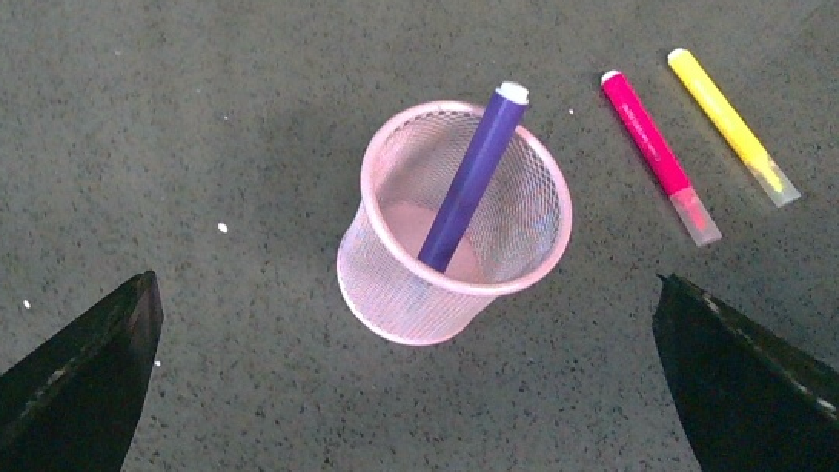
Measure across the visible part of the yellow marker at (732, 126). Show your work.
Physical span ≈ 13.4 cm
Edge pixels: (673, 50), (789, 201)
Span in pixels = √((789 − 673)² + (201 − 50)²) = 190 px
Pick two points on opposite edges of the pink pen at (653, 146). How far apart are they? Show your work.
Physical span ≈ 13.1 cm
Edge pixels: (609, 73), (710, 242)
Span in pixels = √((710 − 609)² + (242 − 73)²) = 197 px
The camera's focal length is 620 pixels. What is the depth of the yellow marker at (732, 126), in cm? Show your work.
Depth = focal length × physical span ÷ span in pixels = 620 × 13.4 ÷ 190 = 43.7 cm
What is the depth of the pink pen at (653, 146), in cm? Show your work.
Depth = focal length × physical span ÷ span in pixels = 620 × 13.1 ÷ 197 = 41.2 cm
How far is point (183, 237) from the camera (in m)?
0.323
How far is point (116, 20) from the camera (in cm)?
39.9
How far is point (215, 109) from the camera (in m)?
0.373
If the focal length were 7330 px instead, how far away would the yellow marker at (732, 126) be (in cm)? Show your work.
Depth = focal length × physical span ÷ span in pixels = 7330 × 13.4 ÷ 190 = 517.0 cm
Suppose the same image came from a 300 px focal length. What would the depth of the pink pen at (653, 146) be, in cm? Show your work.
Depth = focal length × physical span ÷ span in pixels = 300 × 13.1 ÷ 197 = 19.9 cm
